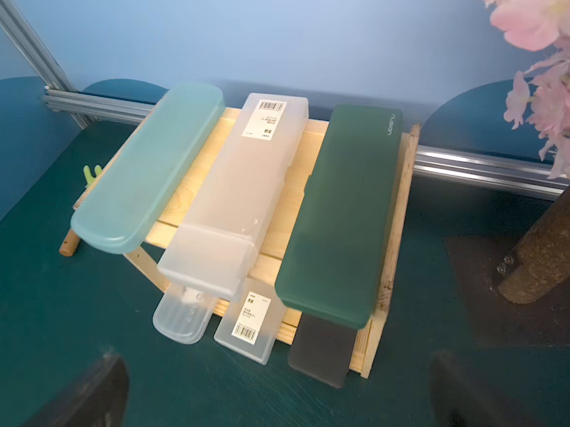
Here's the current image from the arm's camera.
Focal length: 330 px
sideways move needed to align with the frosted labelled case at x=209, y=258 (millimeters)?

53 millimeters to the left.

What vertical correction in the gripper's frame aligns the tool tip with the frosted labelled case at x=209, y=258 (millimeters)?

76 millimeters down.

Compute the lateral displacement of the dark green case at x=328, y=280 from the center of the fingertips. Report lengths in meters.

0.041 meters to the right.

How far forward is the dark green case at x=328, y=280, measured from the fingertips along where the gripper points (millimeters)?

129 millimeters.

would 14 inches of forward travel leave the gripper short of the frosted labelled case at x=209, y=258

No.

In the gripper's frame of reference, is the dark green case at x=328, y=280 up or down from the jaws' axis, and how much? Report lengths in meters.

0.075 meters down.

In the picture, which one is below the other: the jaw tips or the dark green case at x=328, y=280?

The jaw tips.

